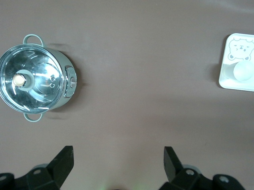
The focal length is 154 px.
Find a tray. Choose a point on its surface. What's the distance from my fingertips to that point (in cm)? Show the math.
Where the fingertips would meet: at (118, 154), depth ≈ 16.4 cm
Tray: at (226, 78), depth ≈ 62.7 cm
Forward = object depth - fingertip depth = 62.7 - 16.4 = 46.3 cm
Right of the fingertips ≈ 41.4 cm
Down from the fingertips ≈ -13.5 cm
Distance = sqrt(forward^2 + right^2 + down^2) = sqrt(46.3^2 + 41.4^2 + (-13.5)^2) = 63.6 cm
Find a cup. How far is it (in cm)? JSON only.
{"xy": [241, 71], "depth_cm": 54.6}
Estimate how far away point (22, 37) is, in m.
0.642
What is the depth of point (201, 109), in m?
0.661
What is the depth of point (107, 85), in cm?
65.9
